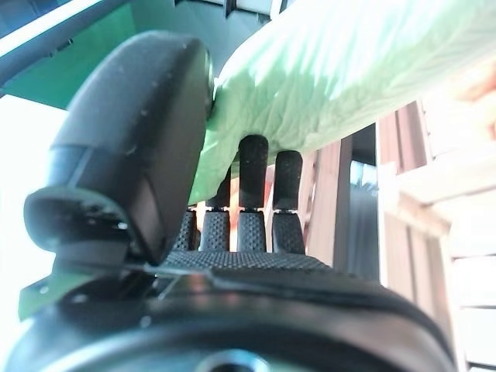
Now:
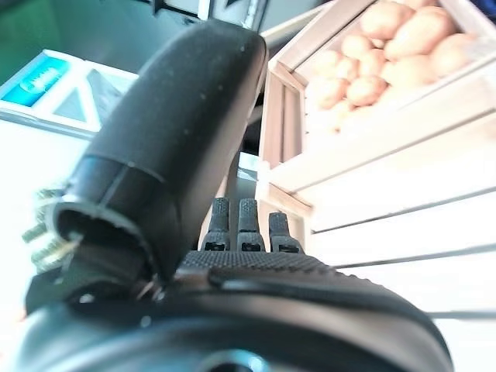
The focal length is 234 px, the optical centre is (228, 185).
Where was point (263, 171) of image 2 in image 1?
[387, 176]
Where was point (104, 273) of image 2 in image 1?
on the gripper
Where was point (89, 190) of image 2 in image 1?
moved
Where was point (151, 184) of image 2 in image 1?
on the gripper
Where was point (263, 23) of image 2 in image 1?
hidden
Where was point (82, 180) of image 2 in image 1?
moved
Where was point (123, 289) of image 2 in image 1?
on the gripper
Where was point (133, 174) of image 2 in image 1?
on the gripper
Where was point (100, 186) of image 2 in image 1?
moved
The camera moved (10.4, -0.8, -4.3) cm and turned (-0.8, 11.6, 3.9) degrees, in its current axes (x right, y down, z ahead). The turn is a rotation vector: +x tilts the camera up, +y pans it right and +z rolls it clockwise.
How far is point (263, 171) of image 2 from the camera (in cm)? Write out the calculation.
Match in image 1: (387, 176)
Lens distortion: small
Without the rotation = (387, 176) rotated by (0.8, -11.6, -3.9) degrees = (325, 166)
Parallax in x = 325 − 263 = 62 px
Pixels from centre = 325 − 228 = 97 px
Depth = (focal length × move right − pixels from centre × move ahead) / parallax = (234 × 10.4 − 97 × (-4.3)) / 62 = (2433.6 − (-417.1)) / 62 = 2850.7 / 62 = 46.0 cm
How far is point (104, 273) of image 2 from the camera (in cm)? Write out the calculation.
Match in image 1: it moves with the camera, so can't triangulate
Depth ≈ 4.8 cm
